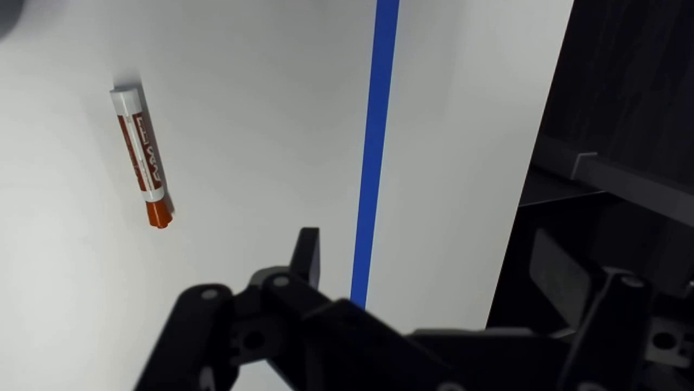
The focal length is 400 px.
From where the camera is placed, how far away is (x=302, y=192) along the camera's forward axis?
407 mm

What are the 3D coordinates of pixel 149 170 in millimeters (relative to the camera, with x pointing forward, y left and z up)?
(324, 163, 21)

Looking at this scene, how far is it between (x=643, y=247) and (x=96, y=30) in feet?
6.722

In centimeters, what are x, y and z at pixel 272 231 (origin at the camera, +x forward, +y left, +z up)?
(41.0, 8.0, -3.5)

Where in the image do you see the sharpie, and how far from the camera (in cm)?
(139, 155), 31.7 cm

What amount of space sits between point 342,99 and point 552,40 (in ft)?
0.891

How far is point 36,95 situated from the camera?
28.5cm

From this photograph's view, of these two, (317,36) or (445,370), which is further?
(317,36)

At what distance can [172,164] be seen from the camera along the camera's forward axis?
1.127ft

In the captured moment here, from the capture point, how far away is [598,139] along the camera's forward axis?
1791 millimetres

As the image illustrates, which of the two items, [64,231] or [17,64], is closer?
[17,64]

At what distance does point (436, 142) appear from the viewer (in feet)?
1.490

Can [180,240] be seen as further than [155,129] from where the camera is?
Yes

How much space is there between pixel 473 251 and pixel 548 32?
28.9 cm

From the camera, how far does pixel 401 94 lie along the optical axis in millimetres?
410

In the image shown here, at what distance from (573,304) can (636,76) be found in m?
2.043

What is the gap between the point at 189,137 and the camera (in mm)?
341

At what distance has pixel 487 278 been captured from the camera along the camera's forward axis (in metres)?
0.597
